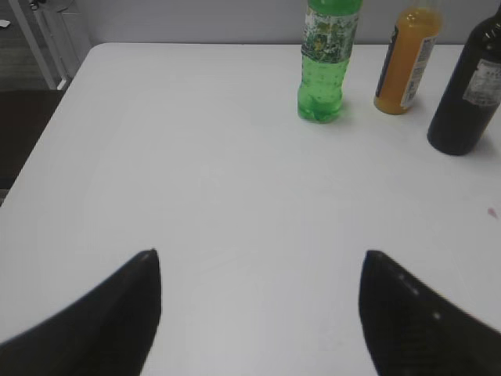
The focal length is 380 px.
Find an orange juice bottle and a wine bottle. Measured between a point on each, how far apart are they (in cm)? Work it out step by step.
Orange juice bottle: at (418, 27), depth ≈ 41.8 cm
Wine bottle: at (470, 101), depth ≈ 39.4 cm
Gap in the image plane ≈ 9.5 cm
Depth gap = 41.8 - 39.4 = 2.4 cm
Distance = sqrt(gap in the image plane^2 + depth gap^2) = sqrt(9.5^2 + 2.4^2) = 9.8 cm
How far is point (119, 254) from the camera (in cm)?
35.3
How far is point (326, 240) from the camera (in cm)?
36.3
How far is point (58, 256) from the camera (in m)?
0.351
